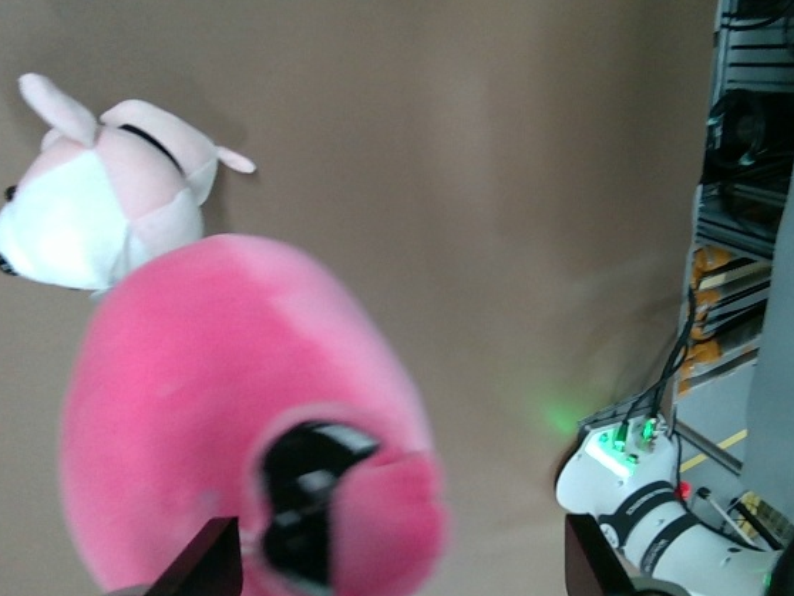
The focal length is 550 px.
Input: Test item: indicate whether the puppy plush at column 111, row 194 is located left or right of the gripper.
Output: Left
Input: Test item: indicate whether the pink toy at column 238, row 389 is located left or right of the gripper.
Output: Left
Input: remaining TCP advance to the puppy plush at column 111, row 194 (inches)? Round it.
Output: 7 inches
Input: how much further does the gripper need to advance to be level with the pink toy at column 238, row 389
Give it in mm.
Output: 17 millimeters
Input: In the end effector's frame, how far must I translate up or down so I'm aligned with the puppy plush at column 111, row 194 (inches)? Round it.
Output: Up by 5 inches
